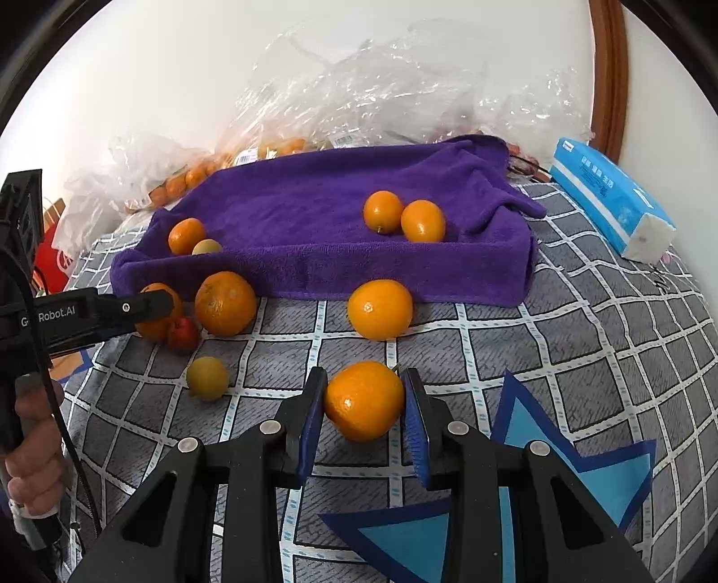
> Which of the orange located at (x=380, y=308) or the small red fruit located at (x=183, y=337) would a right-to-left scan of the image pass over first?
the orange
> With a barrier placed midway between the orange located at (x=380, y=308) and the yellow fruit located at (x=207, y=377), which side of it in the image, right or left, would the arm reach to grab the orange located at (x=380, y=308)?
right
